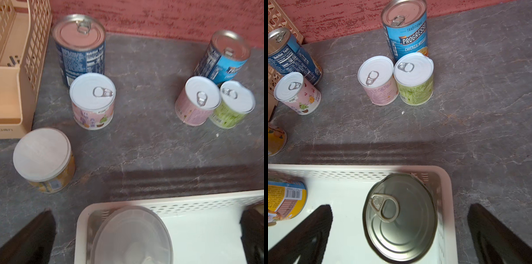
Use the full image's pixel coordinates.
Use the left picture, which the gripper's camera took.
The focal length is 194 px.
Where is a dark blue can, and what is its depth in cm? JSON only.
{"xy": [80, 51], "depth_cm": 30.6}
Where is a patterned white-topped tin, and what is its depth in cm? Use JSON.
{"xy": [92, 101], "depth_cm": 31.9}
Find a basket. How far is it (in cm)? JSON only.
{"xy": [202, 197], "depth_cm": 25.7}
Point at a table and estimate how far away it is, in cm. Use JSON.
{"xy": [172, 147], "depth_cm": 37.2}
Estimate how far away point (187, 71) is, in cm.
49.4
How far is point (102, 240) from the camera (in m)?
0.15
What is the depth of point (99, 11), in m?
0.49
